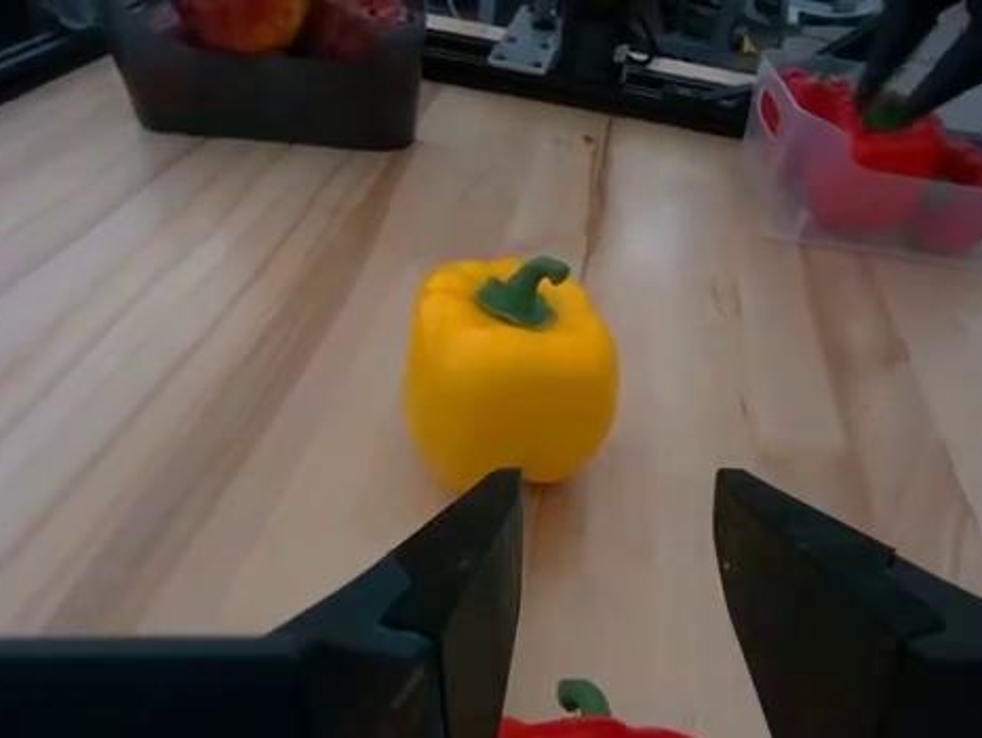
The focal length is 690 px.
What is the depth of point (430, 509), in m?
0.253
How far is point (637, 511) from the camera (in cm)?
26.6
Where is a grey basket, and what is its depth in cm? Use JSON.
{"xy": [279, 98], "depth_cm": 42.4}
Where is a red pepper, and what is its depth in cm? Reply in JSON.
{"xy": [959, 220], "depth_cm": 43.7}
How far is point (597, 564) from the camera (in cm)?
24.6
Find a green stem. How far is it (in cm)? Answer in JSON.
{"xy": [508, 298], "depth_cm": 22.6}
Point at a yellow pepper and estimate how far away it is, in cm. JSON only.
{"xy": [513, 365], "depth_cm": 21.1}
